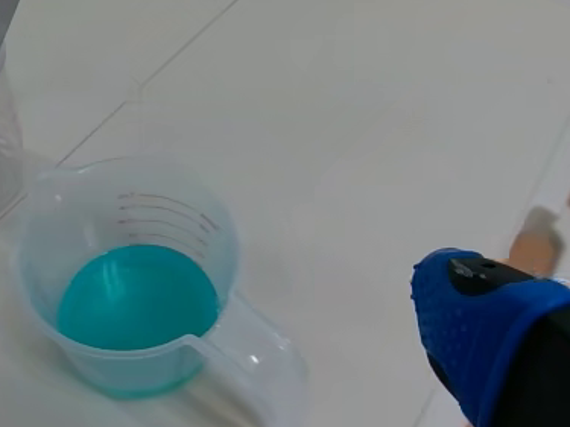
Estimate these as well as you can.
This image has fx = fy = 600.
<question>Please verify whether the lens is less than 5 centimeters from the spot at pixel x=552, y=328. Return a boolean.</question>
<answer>False</answer>
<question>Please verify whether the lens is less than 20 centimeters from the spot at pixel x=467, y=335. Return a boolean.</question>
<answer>True</answer>
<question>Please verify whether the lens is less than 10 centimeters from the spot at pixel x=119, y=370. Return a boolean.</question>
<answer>False</answer>
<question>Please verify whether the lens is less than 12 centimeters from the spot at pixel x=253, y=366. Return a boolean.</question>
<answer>False</answer>
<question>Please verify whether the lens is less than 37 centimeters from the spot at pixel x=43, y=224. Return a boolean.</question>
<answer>True</answer>
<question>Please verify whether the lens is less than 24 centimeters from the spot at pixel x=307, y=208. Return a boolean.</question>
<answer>False</answer>
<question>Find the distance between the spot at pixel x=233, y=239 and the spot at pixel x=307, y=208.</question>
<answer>Approx. 12.3 centimeters</answer>
